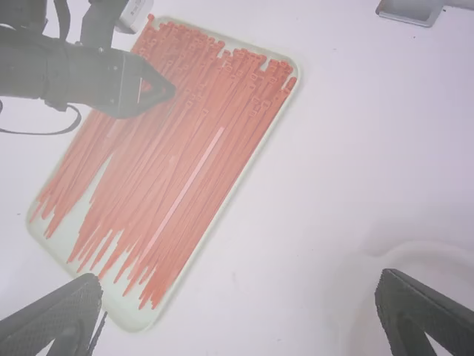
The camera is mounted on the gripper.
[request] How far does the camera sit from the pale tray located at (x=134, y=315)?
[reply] approx. 13 inches
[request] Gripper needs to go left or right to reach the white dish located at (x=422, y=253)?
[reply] right
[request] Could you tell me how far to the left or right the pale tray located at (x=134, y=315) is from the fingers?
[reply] left: 5 inches
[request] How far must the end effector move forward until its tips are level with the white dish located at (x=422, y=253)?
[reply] approx. 5 inches
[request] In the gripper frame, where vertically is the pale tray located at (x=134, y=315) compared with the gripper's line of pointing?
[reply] down: 8 inches
